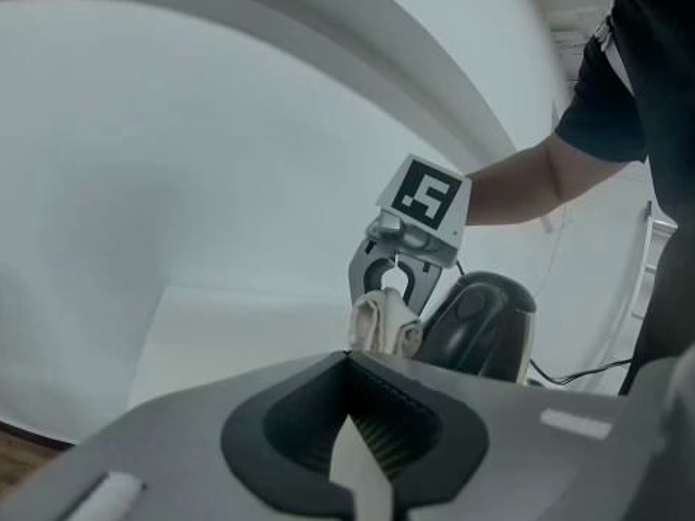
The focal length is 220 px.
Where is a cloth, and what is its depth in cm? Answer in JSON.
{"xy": [385, 320], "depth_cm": 19.5}
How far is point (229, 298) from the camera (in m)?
0.42
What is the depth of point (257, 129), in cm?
38.3
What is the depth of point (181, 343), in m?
0.25
